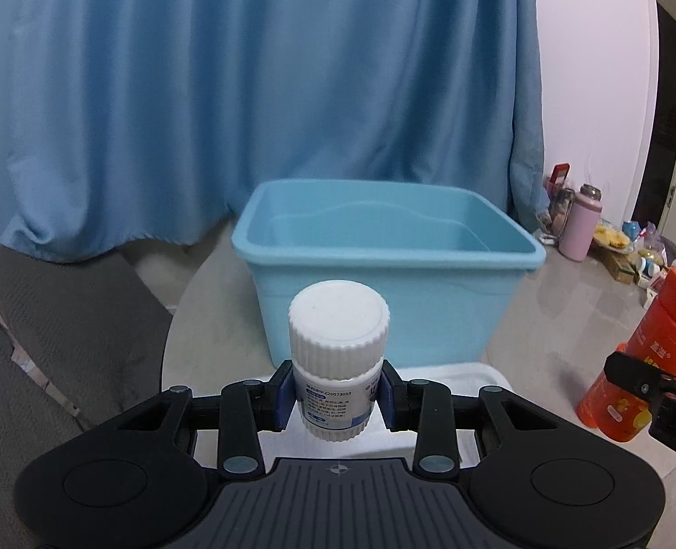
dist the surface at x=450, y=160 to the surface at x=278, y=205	0.506 metres
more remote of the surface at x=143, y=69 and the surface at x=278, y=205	the surface at x=143, y=69
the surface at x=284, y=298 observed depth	0.305 metres
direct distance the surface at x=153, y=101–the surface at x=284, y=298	0.600 metres
